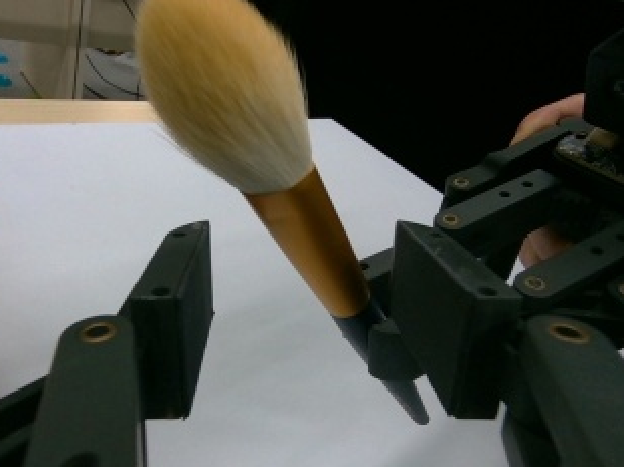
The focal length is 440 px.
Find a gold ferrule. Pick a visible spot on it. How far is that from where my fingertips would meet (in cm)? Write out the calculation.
Where the fingertips would meet: at (304, 254), depth: about 11.4 cm
Gold ferrule: at (315, 252), depth: about 9.3 cm
Forward = object depth - fingertip depth = 9.3 - 11.4 = -2.1 cm
Right of the fingertips: about 0.1 cm
Down from the fingertips: about -0.2 cm
Straight-line distance = sqrt(forward^2 + right^2 + down^2) = sqrt((-2.1)^2 + 0.1^2 + (-0.2)^2) = 2.1 cm
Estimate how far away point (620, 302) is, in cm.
11.2
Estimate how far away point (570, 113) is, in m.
0.176
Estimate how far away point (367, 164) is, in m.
0.572
